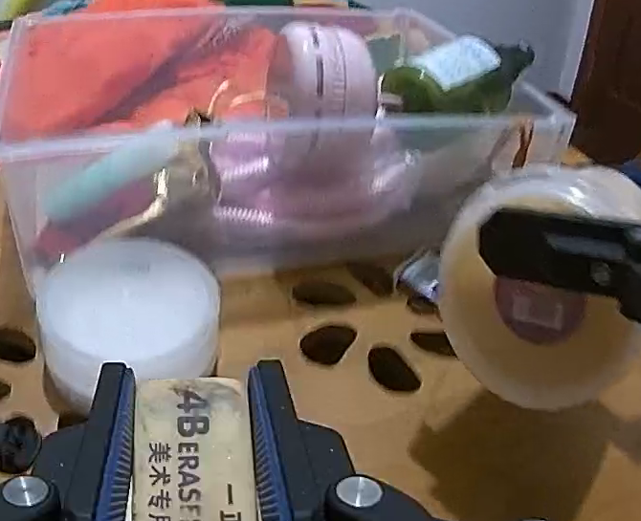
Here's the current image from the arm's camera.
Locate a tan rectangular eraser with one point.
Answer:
column 194, row 479
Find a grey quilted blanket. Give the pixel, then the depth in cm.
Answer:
I can't answer that: there isn't a grey quilted blanket in the photo.
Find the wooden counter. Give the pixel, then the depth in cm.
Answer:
column 559, row 503, 18.9 centimeters
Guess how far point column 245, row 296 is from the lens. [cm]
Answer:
In camera coordinates, point column 245, row 296 has a depth of 24.5 centimeters.
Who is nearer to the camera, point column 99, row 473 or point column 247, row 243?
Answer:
Measured from the camera, the closer of point column 99, row 473 and point column 247, row 243 is point column 99, row 473.
